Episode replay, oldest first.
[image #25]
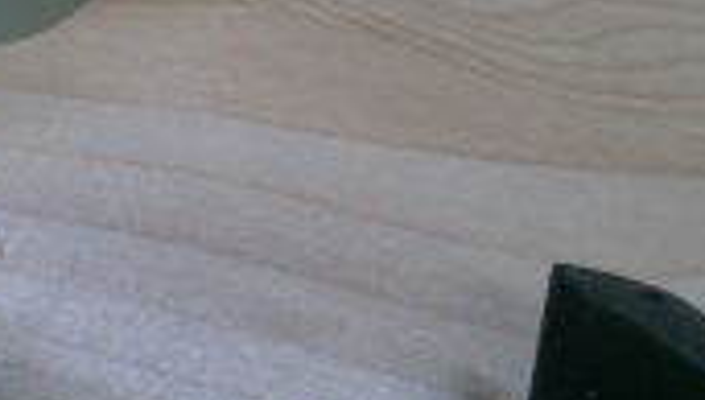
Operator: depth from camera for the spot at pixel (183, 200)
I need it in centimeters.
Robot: 11.9 cm
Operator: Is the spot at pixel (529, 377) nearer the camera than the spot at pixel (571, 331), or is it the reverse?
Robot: The spot at pixel (571, 331)
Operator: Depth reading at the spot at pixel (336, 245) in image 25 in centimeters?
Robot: 12.0 cm
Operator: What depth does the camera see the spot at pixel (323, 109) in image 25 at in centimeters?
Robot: 13.2 cm
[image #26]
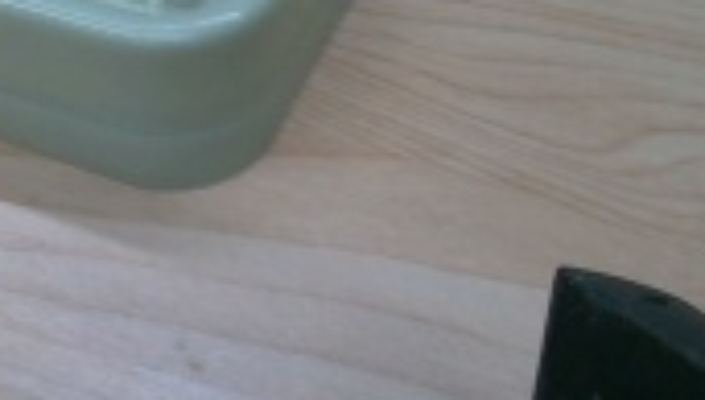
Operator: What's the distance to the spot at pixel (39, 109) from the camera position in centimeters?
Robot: 15.1 cm
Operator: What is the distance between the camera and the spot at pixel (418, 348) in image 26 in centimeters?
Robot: 14.4 cm
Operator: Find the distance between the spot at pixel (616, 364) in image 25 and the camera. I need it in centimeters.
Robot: 8.5 cm
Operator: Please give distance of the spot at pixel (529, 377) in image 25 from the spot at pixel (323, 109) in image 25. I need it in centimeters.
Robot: 4.7 cm
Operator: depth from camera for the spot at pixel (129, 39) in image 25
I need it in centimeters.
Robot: 13.3 cm
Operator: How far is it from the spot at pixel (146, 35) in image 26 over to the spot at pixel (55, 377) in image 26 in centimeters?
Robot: 5.5 cm
